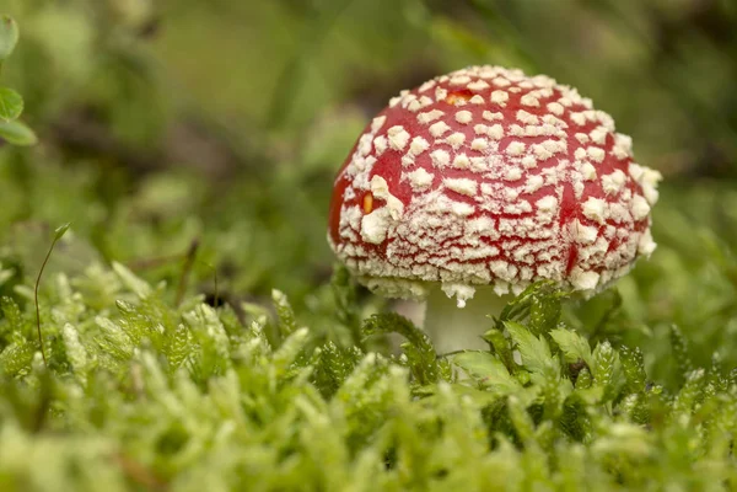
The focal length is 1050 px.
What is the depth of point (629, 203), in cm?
19.7
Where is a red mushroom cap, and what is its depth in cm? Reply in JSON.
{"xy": [490, 190], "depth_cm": 18.7}
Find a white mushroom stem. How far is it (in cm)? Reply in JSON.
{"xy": [455, 317], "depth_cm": 21.6}
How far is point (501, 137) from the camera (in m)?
0.19
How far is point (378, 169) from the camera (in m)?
0.20
